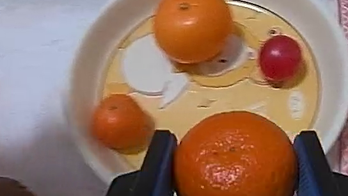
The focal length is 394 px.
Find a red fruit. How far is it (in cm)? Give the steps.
Pixel: (282, 57)
Edges: (259, 68), (301, 48)
Span in pixels = sqrt((301 - 259)^2 + (68 - 48)^2) = 47 px
Real span ≈ 3.2 cm
Depth = focal length * real span / span in pixels = 394 * 3.2 / 47 = 26.8 cm
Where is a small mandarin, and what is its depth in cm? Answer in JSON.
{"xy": [121, 120], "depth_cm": 24.1}
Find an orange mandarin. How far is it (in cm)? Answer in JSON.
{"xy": [235, 170], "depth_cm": 10.0}
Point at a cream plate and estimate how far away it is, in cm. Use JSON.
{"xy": [89, 70], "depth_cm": 28.5}
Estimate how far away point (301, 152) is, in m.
0.107
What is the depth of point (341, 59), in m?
0.261
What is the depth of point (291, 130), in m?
0.260
